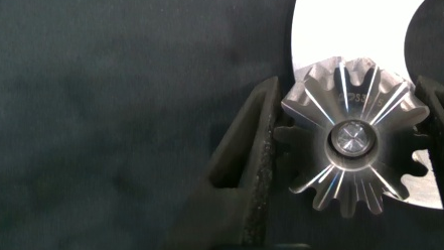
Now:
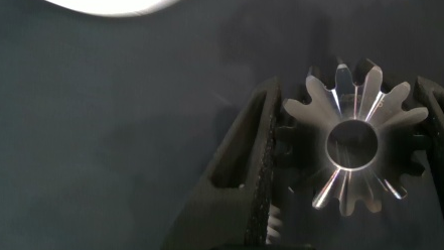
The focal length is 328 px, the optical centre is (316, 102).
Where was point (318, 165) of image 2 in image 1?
moved
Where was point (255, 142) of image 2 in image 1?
on the gripper
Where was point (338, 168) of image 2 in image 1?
moved
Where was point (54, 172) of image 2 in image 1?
out of view
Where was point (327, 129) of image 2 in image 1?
moved
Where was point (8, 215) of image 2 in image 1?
out of view
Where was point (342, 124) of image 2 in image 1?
moved
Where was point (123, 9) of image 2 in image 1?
[418, 200]
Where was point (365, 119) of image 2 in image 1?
moved
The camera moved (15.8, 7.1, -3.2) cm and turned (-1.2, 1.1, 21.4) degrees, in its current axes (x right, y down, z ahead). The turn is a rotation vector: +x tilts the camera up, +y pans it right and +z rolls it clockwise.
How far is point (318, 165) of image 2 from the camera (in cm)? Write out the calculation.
In image 1: it moved, so can't triangulate
Depth by eye ~ 10.3 cm
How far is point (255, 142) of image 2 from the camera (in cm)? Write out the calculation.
In image 1: it moves with the camera, so can't triangulate
Depth by eye ~ 9.0 cm
